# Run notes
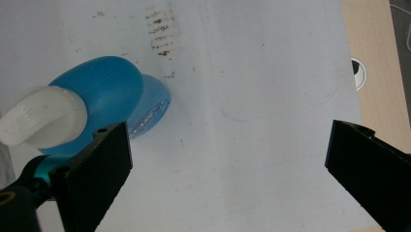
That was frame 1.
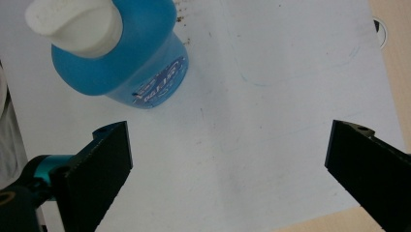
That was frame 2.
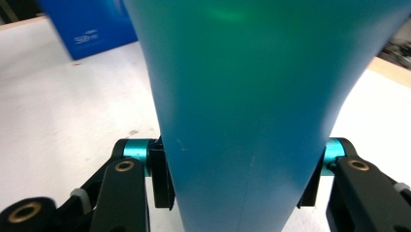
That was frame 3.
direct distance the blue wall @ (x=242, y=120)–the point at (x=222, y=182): 0.025 m
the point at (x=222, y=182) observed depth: 0.065 m
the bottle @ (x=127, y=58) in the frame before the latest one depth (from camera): 0.117 m
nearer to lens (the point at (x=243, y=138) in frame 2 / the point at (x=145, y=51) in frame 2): The point at (x=145, y=51) in frame 2
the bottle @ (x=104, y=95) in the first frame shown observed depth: 0.130 m
